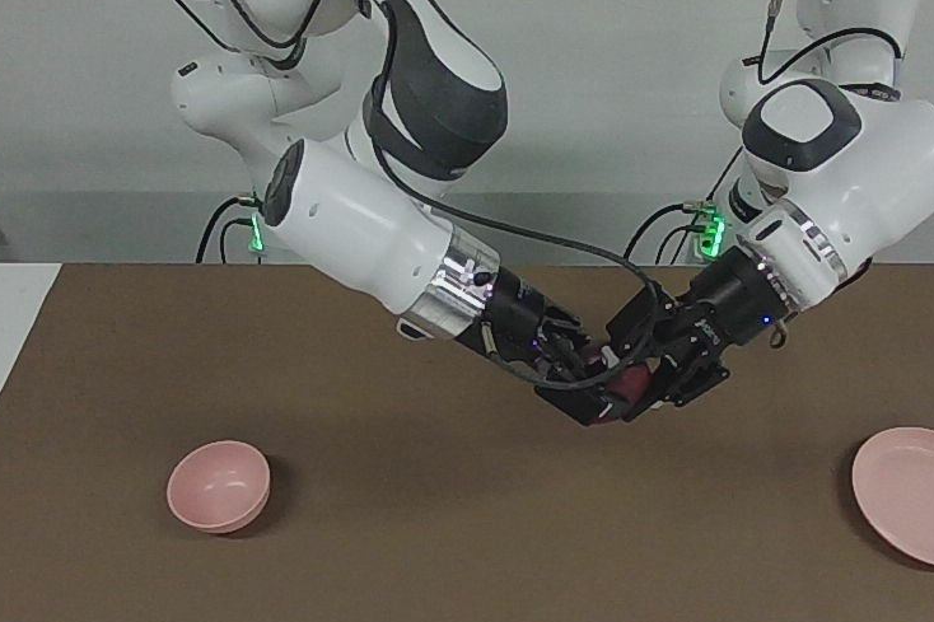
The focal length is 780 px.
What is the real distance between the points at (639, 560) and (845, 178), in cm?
50.7
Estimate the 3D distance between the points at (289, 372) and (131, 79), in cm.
99.2
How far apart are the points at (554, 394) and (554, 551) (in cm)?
36.6
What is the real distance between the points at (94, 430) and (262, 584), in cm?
34.2
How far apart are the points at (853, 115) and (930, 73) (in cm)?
133.3
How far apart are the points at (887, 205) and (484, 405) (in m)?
0.598
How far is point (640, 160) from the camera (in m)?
1.858
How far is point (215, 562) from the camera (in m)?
0.934
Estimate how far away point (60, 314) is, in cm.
116.8
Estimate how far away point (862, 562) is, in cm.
94.2
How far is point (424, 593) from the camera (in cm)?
91.6
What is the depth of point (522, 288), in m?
0.645
